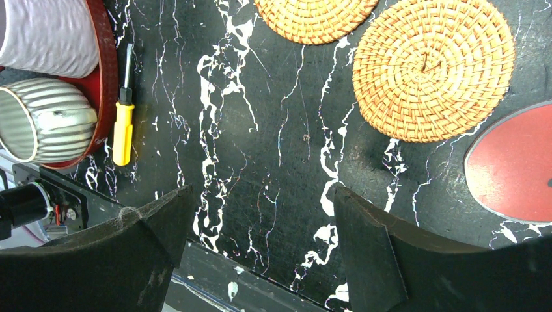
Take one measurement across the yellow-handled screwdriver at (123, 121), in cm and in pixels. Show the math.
Physical size ≈ 14.6 cm
Opposite edges: (121, 166), (128, 43)
Apparent size = √((128 - 121)² + (166 - 43)²) = 123 px
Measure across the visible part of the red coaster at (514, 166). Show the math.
Physical size ≈ 7.1 cm
Opposite edges: (508, 116), (508, 218)
Apparent size = 218 - 116 = 102 px
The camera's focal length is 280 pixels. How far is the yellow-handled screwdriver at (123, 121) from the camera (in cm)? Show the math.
Distance from the camera = focal length · physical size / apparent size = 280 · 14.6 / 123 = 33.2 cm
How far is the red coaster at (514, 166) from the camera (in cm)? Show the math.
Distance from the camera = focal length · physical size / apparent size = 280 · 7.1 / 102 = 19.5 cm
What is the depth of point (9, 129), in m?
0.334
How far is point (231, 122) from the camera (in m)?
0.277
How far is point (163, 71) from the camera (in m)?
0.300
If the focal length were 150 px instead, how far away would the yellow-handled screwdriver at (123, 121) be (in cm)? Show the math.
Distance from the camera = focal length · physical size / apparent size = 150 · 14.6 / 123 = 17.8 cm
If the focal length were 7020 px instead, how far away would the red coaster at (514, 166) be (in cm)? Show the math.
Distance from the camera = focal length · physical size / apparent size = 7020 · 7.1 / 102 = 488.6 cm
